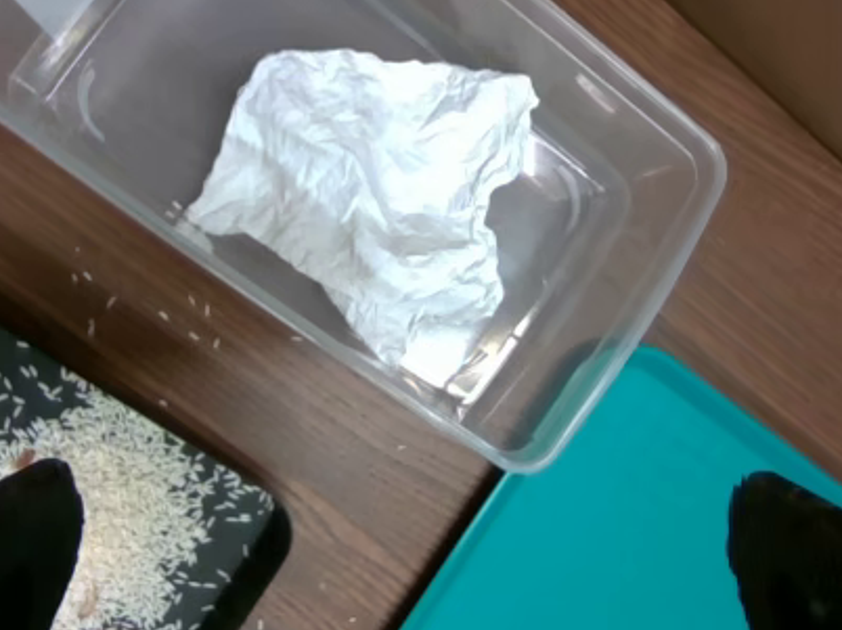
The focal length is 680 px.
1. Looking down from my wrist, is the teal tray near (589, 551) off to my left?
No.
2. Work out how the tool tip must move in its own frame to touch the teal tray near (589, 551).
10.9cm to the right, then 27.2cm down, then 22.2cm forward.
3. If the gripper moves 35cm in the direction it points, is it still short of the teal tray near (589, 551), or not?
No.
